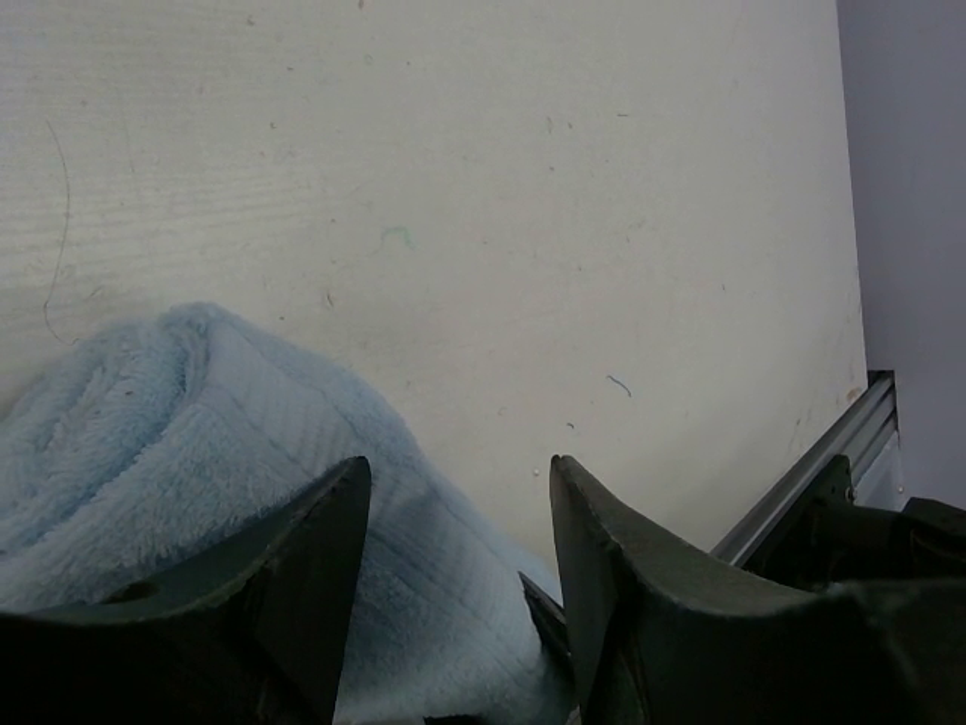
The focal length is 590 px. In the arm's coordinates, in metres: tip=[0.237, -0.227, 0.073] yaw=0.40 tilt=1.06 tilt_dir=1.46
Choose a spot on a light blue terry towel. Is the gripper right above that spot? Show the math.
Light blue terry towel: at (183, 423)
Going straight down, the gripper lands at: (429, 459)
Offset right in the image ≈ -0.057 m
Offset up in the image ≈ 0.011 m
Image right, in the arm's axes = (cos(yaw), sin(yaw)) = (cos(0.40), sin(0.40)) = (0.921, 0.389)
Image up, in the arm's axes = (-sin(yaw), cos(yaw)) = (-0.389, 0.921)
Move = offset right · image right + offset up · image up = -0.057 · (0.921, 0.389) + 0.011 · (-0.389, 0.921) = (-0.057, -0.012) m
Target = tip + move = (0.237, -0.227) + (-0.057, -0.012) = (0.180, -0.239) m
Distance to move = √((-0.057)² + (-0.012)²) = 0.058 m
Lined up (within 0.02 m)? 0.058 ≥ 0.02, so no
